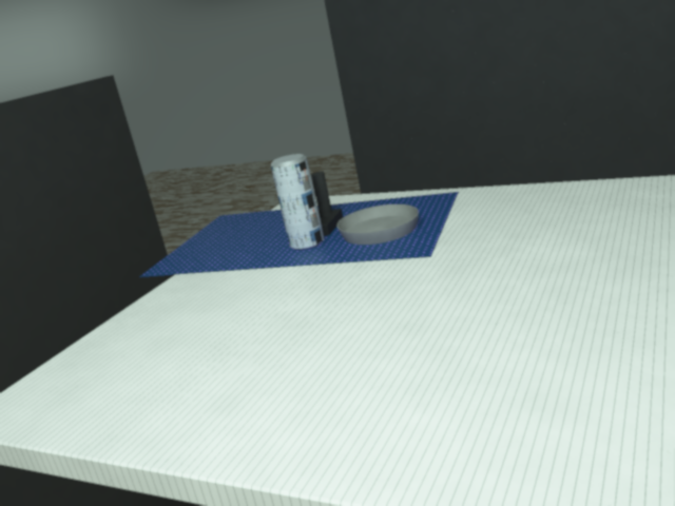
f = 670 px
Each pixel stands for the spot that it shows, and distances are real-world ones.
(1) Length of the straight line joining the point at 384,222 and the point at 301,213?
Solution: approximately 5 inches
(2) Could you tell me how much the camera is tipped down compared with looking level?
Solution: approximately 20°
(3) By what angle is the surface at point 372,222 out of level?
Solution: approximately 2°
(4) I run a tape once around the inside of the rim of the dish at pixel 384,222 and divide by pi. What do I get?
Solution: approximately 5 inches
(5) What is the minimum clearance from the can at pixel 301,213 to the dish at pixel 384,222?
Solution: approximately 1 inch
